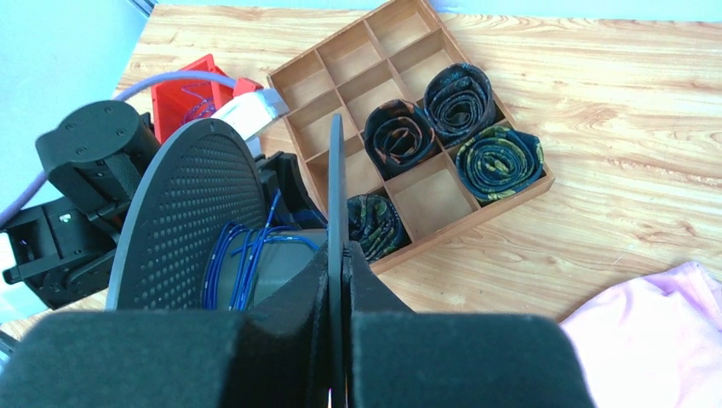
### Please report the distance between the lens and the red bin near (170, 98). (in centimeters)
It's about 61 cm away.

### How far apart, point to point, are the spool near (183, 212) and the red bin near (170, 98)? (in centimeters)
Roughly 56 cm in a straight line.

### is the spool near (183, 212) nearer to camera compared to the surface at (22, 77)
yes

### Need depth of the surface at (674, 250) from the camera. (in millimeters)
Depth: 389 mm.

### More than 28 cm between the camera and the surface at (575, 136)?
yes

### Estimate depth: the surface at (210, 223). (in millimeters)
Looks like 159 mm.

